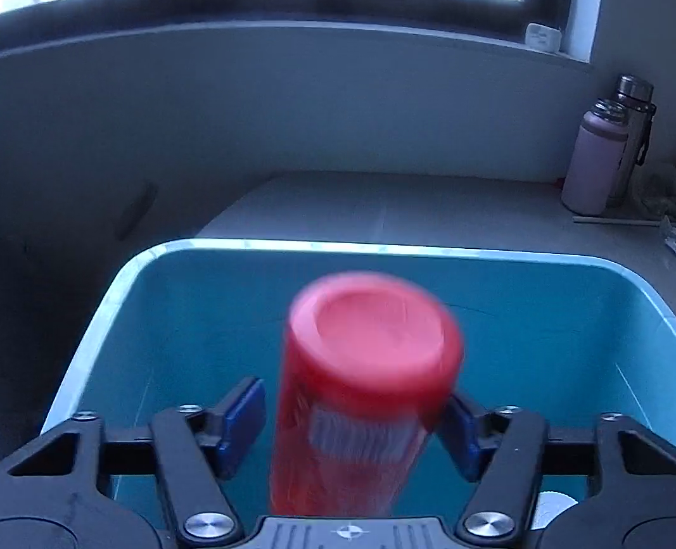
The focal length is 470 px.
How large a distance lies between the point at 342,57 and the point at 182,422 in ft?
2.170

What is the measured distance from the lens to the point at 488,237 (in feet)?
2.068

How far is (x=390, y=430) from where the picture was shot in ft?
0.355

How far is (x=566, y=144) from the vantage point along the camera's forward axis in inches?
29.44

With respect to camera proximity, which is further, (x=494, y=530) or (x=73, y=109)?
(x=73, y=109)

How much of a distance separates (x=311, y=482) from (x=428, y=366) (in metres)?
0.049

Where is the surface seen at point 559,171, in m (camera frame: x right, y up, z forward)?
(0.397, 0.186, 0.777)

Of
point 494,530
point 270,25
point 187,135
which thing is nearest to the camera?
point 494,530

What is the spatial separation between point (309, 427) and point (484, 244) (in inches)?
21.63

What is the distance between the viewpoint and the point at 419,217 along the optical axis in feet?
2.180

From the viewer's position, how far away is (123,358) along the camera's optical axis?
0.212 m

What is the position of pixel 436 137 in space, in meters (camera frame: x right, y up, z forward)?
(0.159, 0.223, 0.738)

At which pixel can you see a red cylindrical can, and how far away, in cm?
(363, 393), 10.3 cm

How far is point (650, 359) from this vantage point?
0.240m

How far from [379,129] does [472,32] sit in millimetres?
236

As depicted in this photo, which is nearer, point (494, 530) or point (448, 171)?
point (494, 530)

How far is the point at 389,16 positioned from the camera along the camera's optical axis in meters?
0.743

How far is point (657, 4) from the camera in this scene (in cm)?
58.1
